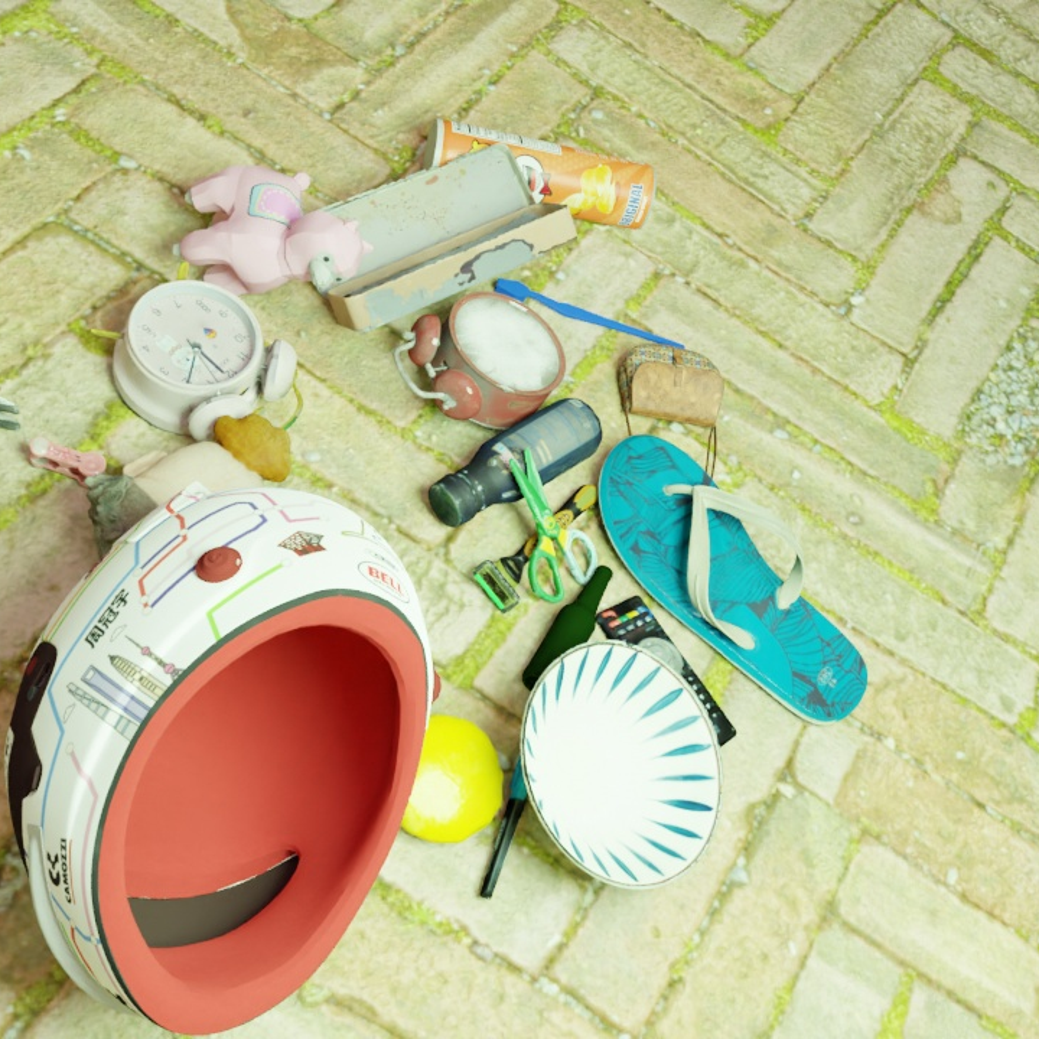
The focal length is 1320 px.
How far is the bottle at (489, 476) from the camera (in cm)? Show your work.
Edges: (431, 510), (597, 415)
Real size parallel to the image plane ≈ 15.6 cm
Size in pixels = √((597 − 431)² + (510 − 415)²) = 191 px
Distance from the camera = focal length × real size / size in pixels = 1320 × 15.6 / 191 = 107.8 cm
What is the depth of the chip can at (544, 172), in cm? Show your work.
Edges: (422, 147), (653, 200)
Real size parallel to the image plane ≈ 22.1 cm
Size in pixels = √((653 − 422)² + (200 − 147)²) = 237 px
Distance from the camera = focal length × real size / size in pixels = 1320 × 22.1 / 237 = 123.1 cm
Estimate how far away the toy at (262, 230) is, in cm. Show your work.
Edges: (178, 246), (368, 246)
Real size parallel to the image plane ≈ 15.3 cm
Size in pixels = 368 − 178 = 190 px
Distance from the camera = focal length × real size / size in pixels = 1320 × 15.3 / 190 = 106.3 cm
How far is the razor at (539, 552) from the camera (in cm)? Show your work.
Edges: (511, 467), (511, 609)
Real size parallel to the image plane ≈ 11.6 cm
Size in pixels = 609 − 467 = 142 px
Distance from the camera = focal length × real size / size in pixels = 1320 × 11.6 / 142 = 107.8 cm
